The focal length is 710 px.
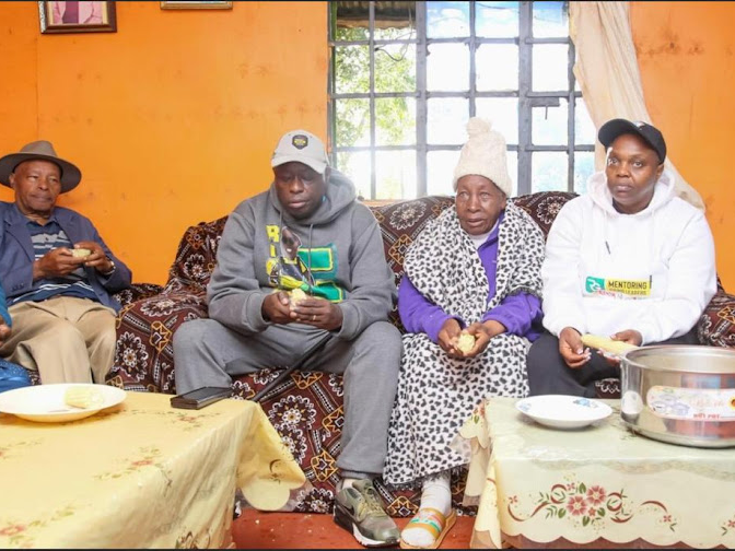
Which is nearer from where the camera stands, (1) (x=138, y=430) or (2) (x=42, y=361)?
(1) (x=138, y=430)

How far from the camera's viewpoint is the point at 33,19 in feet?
12.7

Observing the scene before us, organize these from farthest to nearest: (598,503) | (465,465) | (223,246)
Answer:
(223,246)
(465,465)
(598,503)

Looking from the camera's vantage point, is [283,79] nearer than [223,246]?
No

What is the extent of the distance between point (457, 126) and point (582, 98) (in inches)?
26.2

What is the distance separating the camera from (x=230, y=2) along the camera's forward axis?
12.3 ft

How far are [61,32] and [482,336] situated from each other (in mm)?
2954

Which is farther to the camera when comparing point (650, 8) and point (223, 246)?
point (650, 8)

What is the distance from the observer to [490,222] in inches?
106

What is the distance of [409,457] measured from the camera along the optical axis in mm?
2397

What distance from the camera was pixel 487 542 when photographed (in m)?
1.40

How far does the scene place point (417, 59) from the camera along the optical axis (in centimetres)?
387

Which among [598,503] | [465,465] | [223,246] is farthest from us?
[223,246]

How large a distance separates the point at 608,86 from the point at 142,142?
8.03ft

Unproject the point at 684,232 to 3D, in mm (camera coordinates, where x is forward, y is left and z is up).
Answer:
(2549, -1122, 153)

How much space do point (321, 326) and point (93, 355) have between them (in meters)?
1.09

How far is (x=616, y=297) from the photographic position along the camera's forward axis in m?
2.56

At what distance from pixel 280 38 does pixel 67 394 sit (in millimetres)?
2666

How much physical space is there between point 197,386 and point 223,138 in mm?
1759

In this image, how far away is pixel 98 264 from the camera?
3152mm

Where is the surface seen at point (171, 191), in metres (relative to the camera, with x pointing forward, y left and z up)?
(3.87, 1.07, 0.46)

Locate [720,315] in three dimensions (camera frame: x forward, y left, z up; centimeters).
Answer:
(254, -124, -14)

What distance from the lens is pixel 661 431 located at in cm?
143
